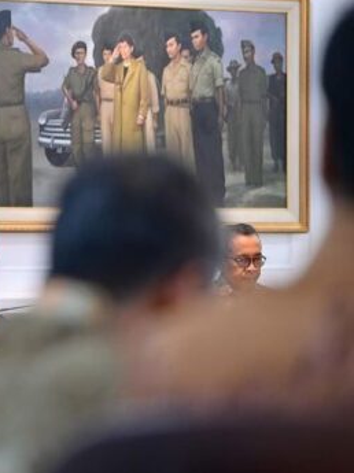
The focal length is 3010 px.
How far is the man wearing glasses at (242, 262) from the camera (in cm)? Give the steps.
Endpoints: (245, 223), (234, 292)
Actual size ≈ 32.6 cm
Apparent size = √((245 − 234)² + (292 − 223)²) = 70 px
Distance from the camera = focal length × actual size ÷ apparent size = 3010 × 32.6 ÷ 70 = 1401.8 cm
